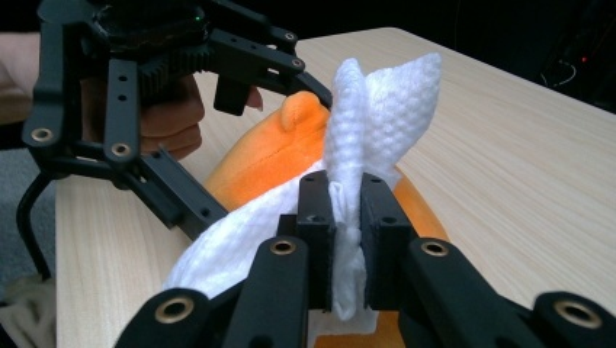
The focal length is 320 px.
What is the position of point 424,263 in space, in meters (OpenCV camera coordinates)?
(0.024, 0.018, 0.063)

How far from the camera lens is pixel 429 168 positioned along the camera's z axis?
0.991 feet

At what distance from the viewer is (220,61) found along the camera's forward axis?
18.5 cm

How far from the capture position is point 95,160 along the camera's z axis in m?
0.13

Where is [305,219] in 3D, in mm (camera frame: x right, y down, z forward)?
(0, 11, 75)

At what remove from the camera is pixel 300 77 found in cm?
19.8

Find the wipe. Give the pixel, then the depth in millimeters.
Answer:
[378,108], 123 millimeters

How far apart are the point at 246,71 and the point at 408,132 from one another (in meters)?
0.11

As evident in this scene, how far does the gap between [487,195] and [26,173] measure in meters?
1.66

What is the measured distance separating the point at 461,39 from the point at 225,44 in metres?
1.49

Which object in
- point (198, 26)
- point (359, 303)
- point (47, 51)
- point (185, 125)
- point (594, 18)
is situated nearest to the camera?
point (359, 303)

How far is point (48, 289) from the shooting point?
30.2 cm

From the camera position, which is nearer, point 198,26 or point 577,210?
point 198,26

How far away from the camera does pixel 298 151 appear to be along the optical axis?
0.469 ft

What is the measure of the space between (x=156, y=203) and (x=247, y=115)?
24.6cm

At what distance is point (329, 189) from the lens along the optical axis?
0.10 meters

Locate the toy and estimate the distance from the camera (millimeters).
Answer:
(276, 155), 143 millimeters

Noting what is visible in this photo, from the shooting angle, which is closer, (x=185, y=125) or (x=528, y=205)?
(x=185, y=125)

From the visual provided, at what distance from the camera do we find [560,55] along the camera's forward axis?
4.495ft
